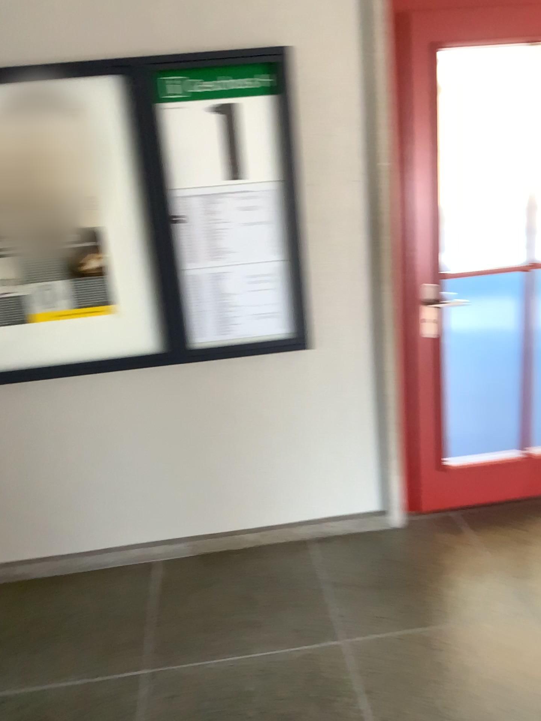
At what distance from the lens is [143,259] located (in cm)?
233

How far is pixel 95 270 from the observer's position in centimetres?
233

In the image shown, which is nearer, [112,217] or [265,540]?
[112,217]

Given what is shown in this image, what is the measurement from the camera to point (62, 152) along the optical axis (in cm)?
222

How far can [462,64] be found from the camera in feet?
7.55

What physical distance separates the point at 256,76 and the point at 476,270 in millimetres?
1187

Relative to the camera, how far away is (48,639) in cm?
219

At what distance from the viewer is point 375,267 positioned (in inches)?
96.9

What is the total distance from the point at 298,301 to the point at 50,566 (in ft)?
5.12

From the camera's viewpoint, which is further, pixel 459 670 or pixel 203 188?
pixel 203 188

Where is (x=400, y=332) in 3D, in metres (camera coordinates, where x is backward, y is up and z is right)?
(-2.54, 0.09, 0.55)

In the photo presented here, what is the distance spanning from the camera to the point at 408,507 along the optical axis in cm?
277

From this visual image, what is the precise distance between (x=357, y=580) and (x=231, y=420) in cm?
82

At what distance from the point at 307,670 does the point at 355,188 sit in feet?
5.69

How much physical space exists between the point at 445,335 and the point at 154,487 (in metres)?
1.42

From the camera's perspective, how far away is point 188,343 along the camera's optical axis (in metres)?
2.46

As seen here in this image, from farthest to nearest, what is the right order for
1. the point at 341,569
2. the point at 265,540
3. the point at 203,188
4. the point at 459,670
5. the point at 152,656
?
the point at 265,540 > the point at 341,569 > the point at 203,188 > the point at 152,656 > the point at 459,670

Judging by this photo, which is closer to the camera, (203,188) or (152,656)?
(152,656)

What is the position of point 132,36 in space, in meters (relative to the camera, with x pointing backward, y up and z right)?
(-2.14, 1.12, -0.49)

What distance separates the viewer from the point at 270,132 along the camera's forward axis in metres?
2.26

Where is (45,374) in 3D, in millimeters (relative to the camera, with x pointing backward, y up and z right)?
(-2420, -89, -902)

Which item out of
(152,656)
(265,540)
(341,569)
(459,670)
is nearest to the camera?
(459,670)

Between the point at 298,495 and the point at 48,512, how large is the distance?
1092 mm
